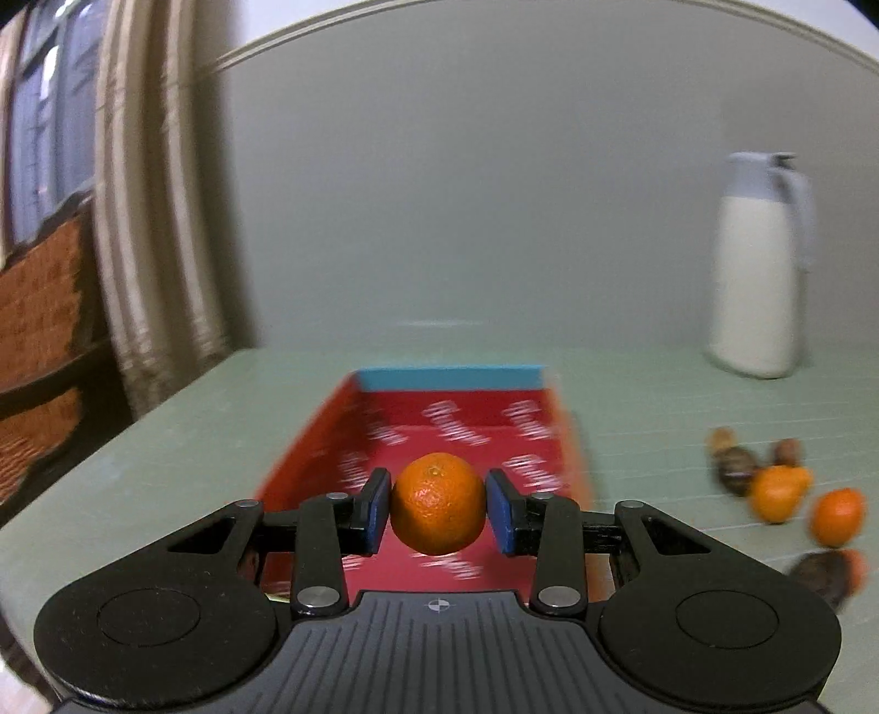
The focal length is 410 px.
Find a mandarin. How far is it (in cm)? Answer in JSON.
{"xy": [438, 503], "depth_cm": 12.2}
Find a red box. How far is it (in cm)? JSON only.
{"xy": [472, 417], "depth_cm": 36.1}
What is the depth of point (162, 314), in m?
0.577
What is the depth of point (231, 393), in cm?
47.9
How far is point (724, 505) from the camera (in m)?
0.238
